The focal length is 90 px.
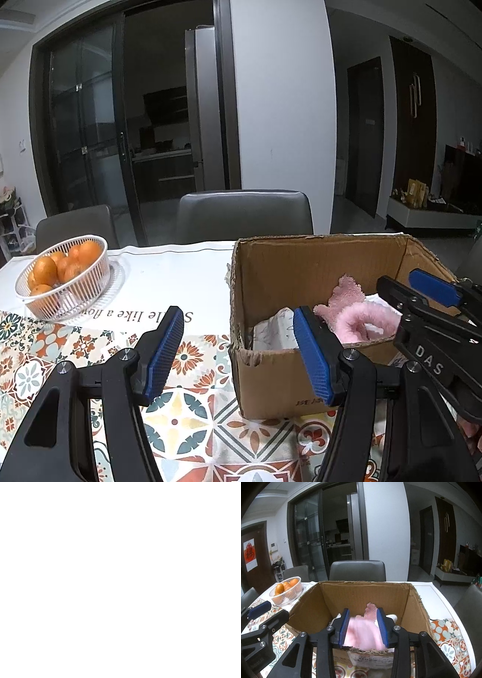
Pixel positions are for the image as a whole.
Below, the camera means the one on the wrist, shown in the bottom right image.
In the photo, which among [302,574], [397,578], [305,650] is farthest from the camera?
[397,578]

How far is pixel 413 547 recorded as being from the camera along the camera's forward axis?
2.803 metres

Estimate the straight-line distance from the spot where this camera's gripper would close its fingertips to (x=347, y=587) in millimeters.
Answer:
97

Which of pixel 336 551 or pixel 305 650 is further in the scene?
pixel 336 551

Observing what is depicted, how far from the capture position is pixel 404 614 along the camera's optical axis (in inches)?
8.54

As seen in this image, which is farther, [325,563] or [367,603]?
[325,563]

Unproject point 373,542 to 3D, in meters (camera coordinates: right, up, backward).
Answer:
(0.141, 0.574, -1.142)

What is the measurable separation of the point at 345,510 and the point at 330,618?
140.42 inches

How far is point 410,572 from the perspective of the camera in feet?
7.951

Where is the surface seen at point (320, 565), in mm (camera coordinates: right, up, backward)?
(-800, 374, -1583)

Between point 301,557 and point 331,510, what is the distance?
2.431m

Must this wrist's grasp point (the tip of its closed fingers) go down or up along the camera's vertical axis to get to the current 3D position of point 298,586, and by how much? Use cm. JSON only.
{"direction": "up", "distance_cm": 3.4}

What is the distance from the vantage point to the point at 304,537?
1317 millimetres

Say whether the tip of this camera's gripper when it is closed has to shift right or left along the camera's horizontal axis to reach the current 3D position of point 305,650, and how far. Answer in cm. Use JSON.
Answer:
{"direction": "left", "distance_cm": 4.5}

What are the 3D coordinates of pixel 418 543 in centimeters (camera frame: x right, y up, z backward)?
(198.1, 150.8, -261.9)

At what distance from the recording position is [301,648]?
47mm

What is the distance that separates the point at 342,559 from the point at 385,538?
2.393 meters

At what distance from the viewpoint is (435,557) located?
5.887 feet

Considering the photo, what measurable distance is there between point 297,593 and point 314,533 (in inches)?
53.08

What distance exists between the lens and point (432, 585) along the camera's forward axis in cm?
43.1

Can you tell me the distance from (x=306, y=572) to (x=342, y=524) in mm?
3073

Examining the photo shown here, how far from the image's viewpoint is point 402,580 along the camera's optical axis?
134.5 centimetres

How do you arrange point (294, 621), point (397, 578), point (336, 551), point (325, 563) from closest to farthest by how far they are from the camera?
point (294, 621) < point (397, 578) < point (325, 563) < point (336, 551)

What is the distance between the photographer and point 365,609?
9.38 inches

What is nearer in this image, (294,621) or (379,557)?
(294,621)

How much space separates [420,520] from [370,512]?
2.579 m

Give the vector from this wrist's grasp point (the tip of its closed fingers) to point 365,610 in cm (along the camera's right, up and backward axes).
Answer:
(0.5, -2.7, -11.0)
